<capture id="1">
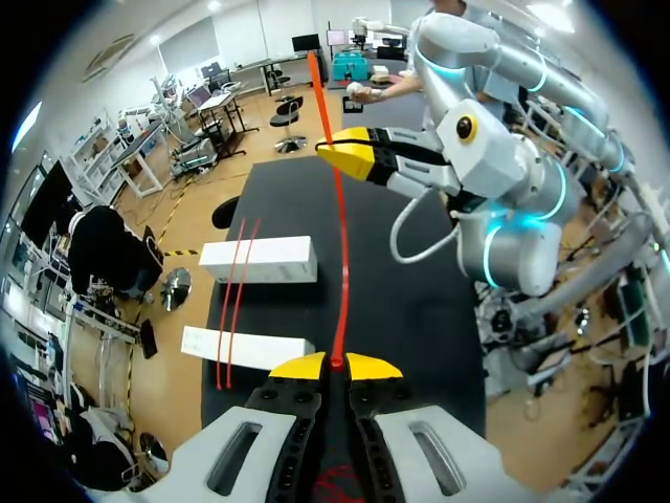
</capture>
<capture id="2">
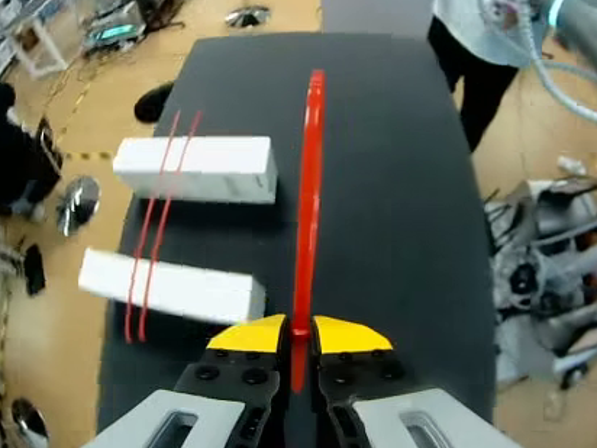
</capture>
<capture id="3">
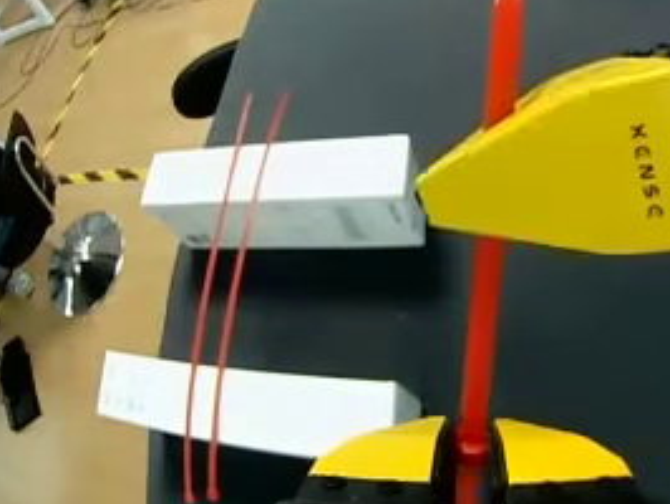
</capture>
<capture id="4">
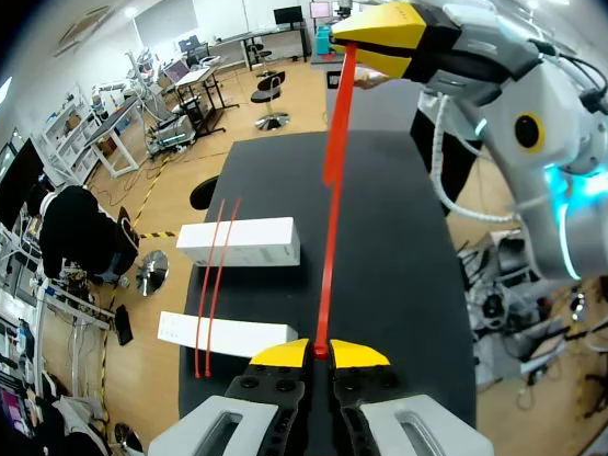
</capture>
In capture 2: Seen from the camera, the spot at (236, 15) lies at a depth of 77.3 inches.
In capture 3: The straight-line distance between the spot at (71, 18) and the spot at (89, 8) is 5.0 inches.
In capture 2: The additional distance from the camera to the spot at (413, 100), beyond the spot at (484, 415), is 9.9 inches.
